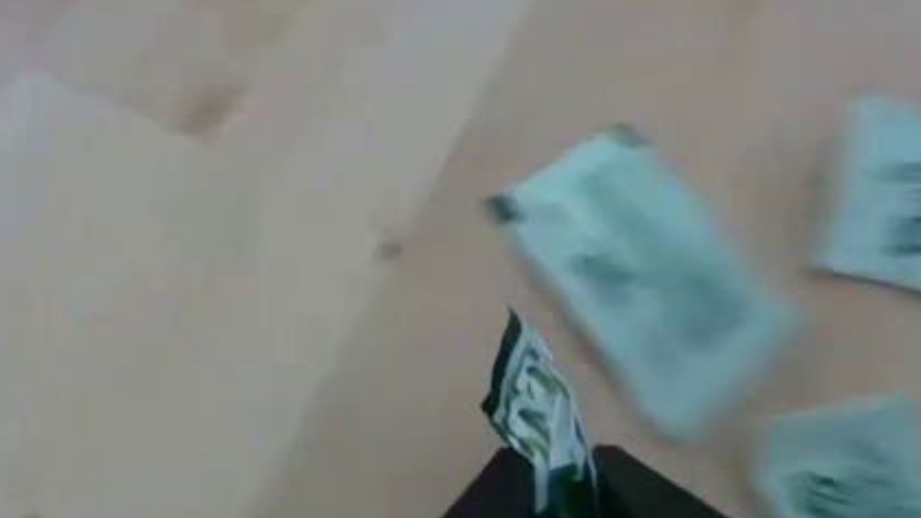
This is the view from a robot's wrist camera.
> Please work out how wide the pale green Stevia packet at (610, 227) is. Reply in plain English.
The span of the pale green Stevia packet at (610, 227) from edge to edge is 4 cm.
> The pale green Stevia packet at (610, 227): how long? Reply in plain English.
The span of the pale green Stevia packet at (610, 227) along its longest direction is 6 cm.
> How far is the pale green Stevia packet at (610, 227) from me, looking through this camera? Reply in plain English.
Seen from the camera, the pale green Stevia packet at (610, 227) lies at a depth of 15 cm.
